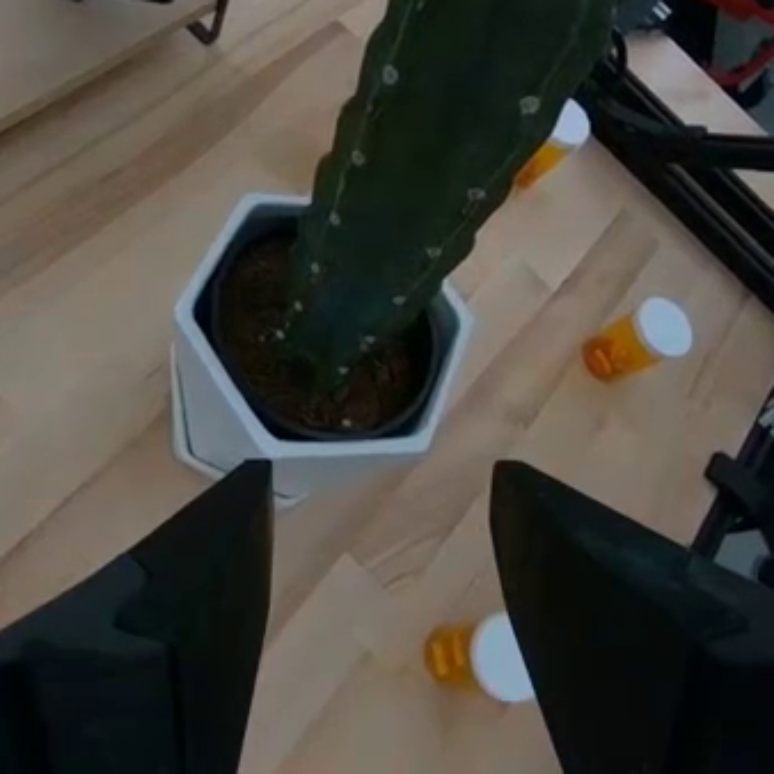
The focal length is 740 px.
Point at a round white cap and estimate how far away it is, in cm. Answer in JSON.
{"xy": [498, 667], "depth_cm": 39.5}
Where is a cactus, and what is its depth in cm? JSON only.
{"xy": [488, 42], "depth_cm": 18.5}
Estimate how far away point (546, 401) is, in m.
0.546
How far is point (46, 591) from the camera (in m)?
0.395
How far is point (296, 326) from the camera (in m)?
0.313
